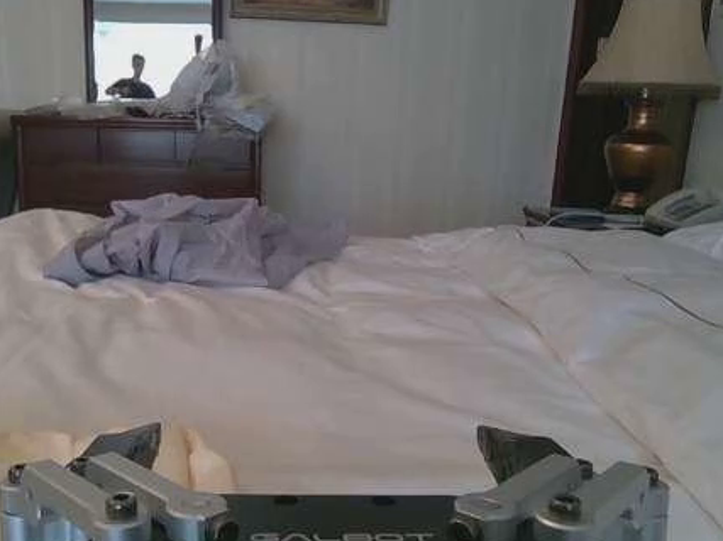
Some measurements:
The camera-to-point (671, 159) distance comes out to 2.3 m.
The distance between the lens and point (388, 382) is 0.7 m.
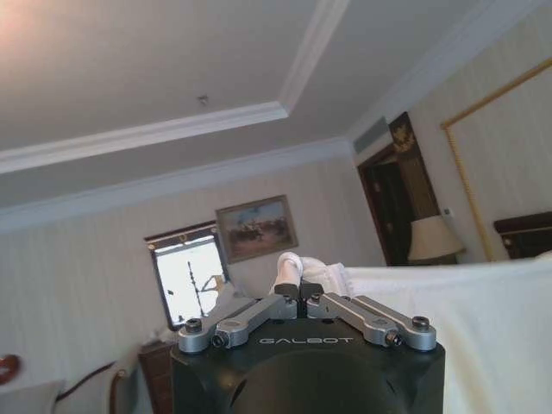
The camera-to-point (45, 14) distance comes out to 1.4 m.
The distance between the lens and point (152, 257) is 3.4 m.
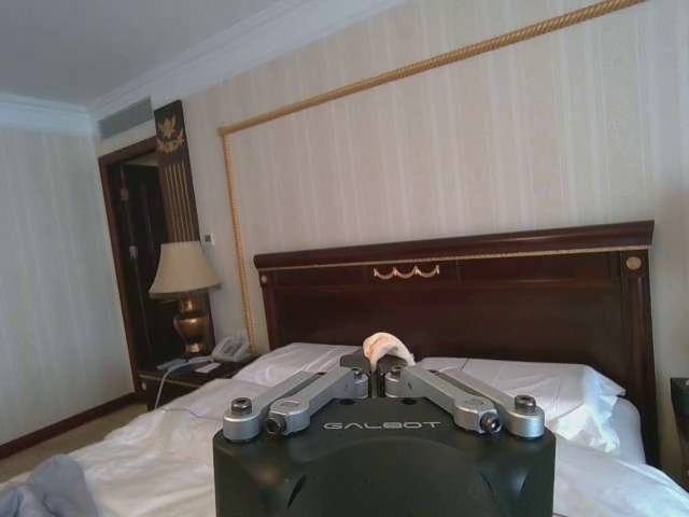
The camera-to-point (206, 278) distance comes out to 2.6 m.
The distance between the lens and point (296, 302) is 2.4 m.
